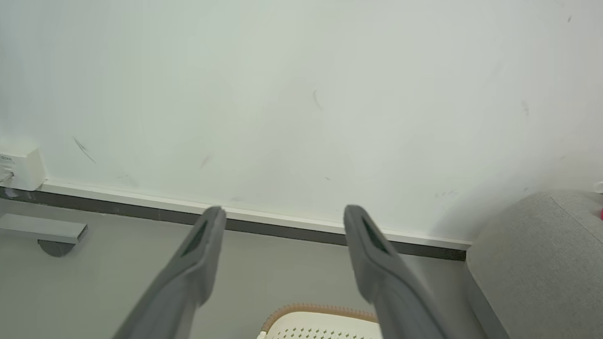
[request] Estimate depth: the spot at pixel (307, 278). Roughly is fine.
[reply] roughly 69 centimeters
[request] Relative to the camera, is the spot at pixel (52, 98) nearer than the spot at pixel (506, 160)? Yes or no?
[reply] yes
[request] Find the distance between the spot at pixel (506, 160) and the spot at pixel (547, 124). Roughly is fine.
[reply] roughly 10 centimeters
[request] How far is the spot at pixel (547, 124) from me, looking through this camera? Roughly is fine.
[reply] roughly 67 centimeters
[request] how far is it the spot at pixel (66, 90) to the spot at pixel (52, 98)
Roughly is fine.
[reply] roughly 4 centimeters
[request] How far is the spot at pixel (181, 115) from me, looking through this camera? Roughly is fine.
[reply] roughly 60 centimeters
